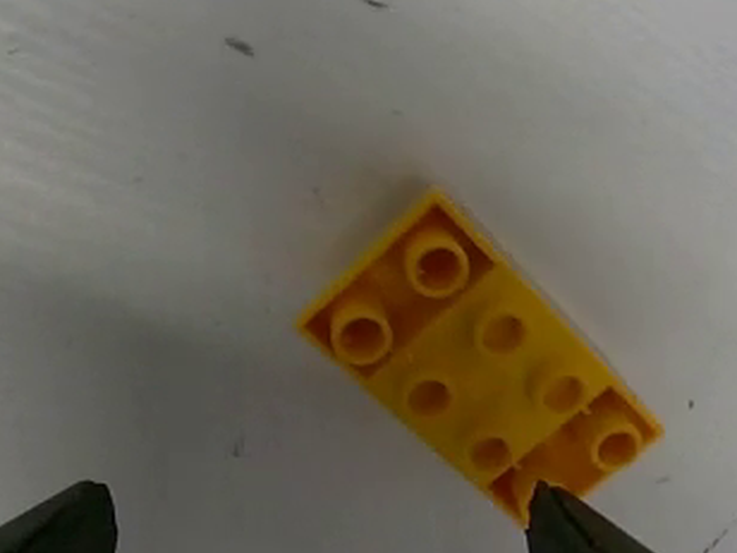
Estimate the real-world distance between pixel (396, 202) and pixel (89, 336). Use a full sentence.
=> Between pixel (396, 202) and pixel (89, 336), the distance is 5.9 cm.
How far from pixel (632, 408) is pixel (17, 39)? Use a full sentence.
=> In the real scene, pixel (17, 39) and pixel (632, 408) are separated by 11.6 cm, point to point.
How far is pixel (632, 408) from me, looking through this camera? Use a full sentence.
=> The camera is separated from pixel (632, 408) by 16.3 cm.
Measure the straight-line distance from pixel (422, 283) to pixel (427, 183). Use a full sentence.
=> A straight line from pixel (422, 283) to pixel (427, 183) would be 2.5 cm long.
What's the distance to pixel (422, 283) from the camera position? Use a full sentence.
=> From where the picture was taken, pixel (422, 283) is about 14.5 cm away.
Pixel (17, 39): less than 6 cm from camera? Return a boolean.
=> false
